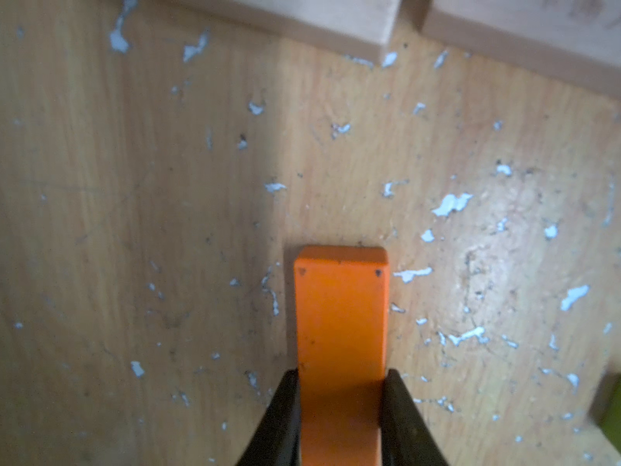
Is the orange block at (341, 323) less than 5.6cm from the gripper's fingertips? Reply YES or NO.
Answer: YES
